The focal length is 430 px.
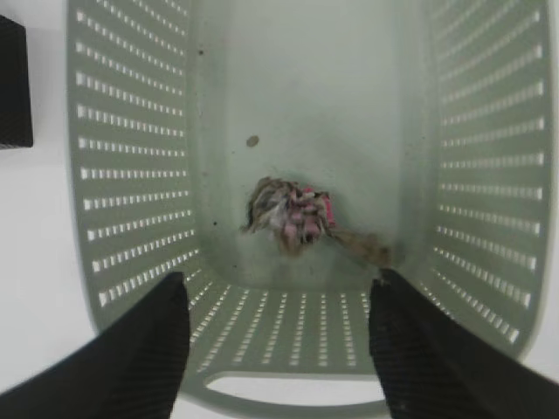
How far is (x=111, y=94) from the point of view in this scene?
188 millimetres

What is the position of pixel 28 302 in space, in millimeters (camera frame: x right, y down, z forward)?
(-145, 62, 247)

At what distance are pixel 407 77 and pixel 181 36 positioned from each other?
12.1cm

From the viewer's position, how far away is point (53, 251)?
246 millimetres

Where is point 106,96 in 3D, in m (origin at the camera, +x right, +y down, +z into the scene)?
(-0.073, -0.041, 0.181)

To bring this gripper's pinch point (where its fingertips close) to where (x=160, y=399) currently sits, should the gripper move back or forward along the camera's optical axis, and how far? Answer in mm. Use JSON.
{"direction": "back", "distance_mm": 34}

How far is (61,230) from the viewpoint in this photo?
0.24m

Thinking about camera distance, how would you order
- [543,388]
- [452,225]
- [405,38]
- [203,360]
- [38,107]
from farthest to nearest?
[38,107]
[405,38]
[452,225]
[203,360]
[543,388]

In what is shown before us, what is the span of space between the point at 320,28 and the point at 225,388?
0.20 m

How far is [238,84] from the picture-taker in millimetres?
234

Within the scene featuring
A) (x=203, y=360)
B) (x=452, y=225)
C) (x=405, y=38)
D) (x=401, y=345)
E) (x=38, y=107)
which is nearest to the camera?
(x=401, y=345)

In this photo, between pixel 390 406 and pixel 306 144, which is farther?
pixel 306 144

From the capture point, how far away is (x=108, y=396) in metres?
0.07

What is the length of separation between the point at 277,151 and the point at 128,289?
0.10 meters

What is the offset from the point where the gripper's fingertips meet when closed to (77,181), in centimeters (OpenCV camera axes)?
(-7.6, -3.0, 4.2)

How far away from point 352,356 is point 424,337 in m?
0.08

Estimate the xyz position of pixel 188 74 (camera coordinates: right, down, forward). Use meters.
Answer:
(-0.051, -0.065, 0.237)

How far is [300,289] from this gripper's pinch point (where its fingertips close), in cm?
11.4

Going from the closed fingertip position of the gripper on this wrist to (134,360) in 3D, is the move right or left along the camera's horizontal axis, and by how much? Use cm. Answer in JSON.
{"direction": "left", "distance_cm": 2.4}

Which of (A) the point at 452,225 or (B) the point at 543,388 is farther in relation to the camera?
(A) the point at 452,225

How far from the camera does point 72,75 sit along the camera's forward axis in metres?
0.16

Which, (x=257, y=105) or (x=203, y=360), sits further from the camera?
(x=257, y=105)

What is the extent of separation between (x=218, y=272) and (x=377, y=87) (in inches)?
5.17

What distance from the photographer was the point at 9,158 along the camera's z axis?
248 millimetres

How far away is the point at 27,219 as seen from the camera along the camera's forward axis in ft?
0.81

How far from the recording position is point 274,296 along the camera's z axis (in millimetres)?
223

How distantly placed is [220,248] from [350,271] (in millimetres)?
72
